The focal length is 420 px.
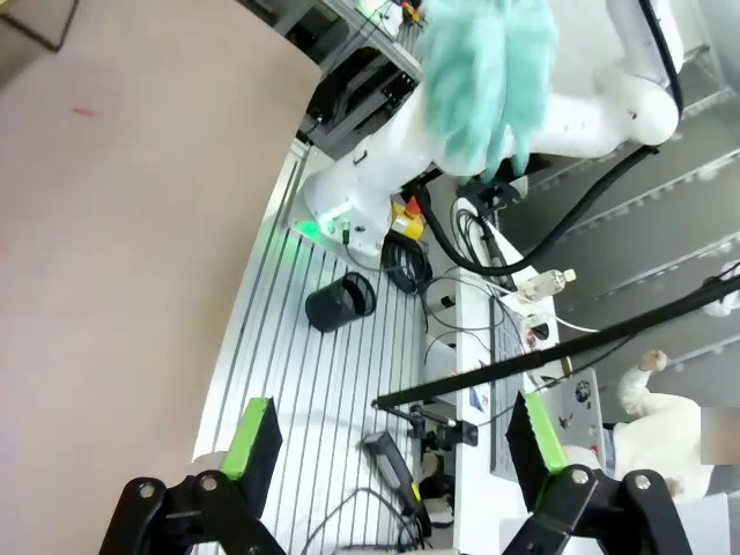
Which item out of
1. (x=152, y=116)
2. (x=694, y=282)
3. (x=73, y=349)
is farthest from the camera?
(x=694, y=282)

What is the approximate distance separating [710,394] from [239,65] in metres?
2.46

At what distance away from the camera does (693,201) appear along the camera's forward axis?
202.1 centimetres

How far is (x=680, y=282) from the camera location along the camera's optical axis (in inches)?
78.98

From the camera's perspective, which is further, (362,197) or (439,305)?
(439,305)

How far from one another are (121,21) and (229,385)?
581 mm

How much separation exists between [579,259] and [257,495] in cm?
293.9

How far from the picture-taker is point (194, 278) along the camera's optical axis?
447 mm

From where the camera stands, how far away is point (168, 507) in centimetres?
8.4

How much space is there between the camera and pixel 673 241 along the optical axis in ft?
6.87

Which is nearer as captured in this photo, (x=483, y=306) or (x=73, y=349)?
(x=73, y=349)

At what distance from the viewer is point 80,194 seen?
0.37m

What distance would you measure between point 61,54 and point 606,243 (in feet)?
9.54

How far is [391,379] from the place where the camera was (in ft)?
2.72

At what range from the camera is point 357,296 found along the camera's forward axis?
2.407ft

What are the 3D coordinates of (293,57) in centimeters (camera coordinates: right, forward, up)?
(-15.2, 73.8, 44.8)

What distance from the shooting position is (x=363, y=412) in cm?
74.6

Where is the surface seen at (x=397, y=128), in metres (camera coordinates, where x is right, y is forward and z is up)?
(0.046, 0.682, 0.264)

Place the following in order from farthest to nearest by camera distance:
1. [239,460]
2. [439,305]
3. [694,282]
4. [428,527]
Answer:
1. [694,282]
2. [439,305]
3. [428,527]
4. [239,460]

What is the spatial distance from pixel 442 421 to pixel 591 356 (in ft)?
6.42

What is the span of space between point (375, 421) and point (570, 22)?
133.17 inches

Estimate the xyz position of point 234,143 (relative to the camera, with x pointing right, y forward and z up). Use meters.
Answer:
(-0.194, 0.556, 0.200)
